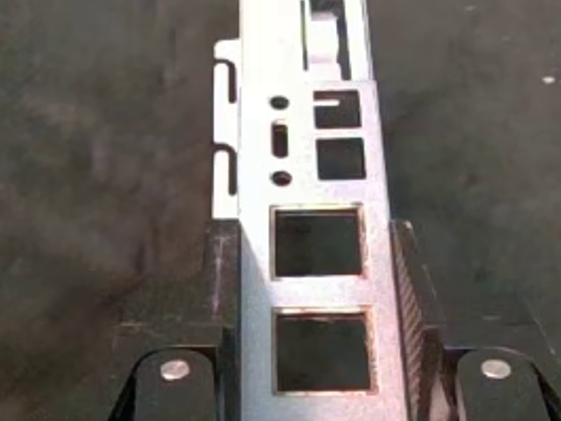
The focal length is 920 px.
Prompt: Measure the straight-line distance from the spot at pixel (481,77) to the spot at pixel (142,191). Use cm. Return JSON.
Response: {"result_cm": 13.2}

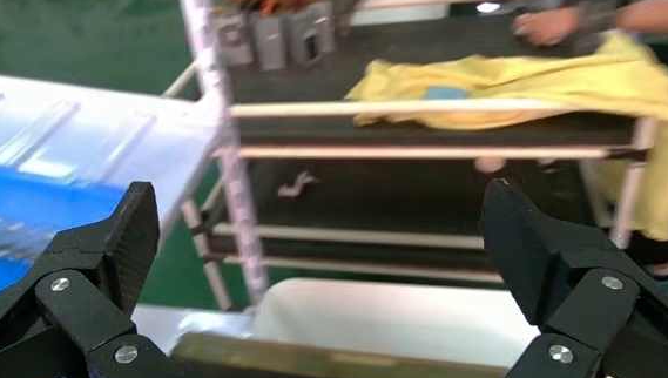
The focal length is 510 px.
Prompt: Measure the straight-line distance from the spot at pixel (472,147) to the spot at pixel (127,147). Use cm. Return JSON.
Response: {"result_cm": 74.4}

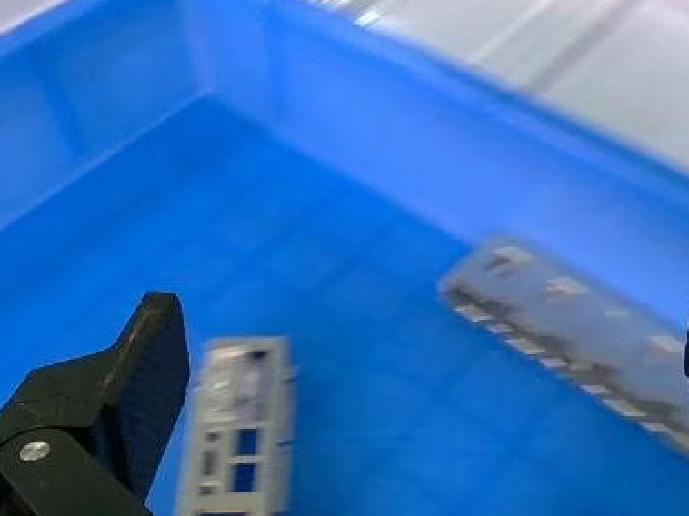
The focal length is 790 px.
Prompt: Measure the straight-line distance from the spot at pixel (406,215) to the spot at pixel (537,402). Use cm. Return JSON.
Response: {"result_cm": 10.1}

